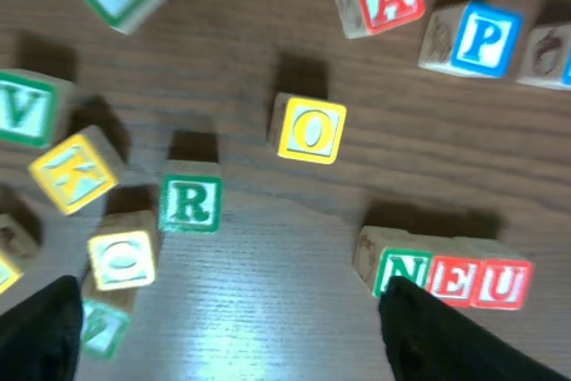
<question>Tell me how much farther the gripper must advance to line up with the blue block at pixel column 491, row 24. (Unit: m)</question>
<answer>0.132 m in the pointing direction.</answer>
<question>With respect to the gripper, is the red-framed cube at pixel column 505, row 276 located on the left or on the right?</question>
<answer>Hmm, right.</answer>
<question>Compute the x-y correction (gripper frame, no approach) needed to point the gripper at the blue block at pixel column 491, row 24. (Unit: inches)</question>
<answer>Aligning the claw with the blue block at pixel column 491, row 24 in the end effector's frame takes 5.0 in to the right and 1.7 in up.</answer>
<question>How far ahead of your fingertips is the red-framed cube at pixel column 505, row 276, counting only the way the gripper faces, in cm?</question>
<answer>Estimated 10.3 cm.</answer>
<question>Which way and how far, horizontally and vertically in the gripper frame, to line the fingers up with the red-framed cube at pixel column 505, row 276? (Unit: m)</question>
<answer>Move 0.156 m to the right and 0.088 m down.</answer>
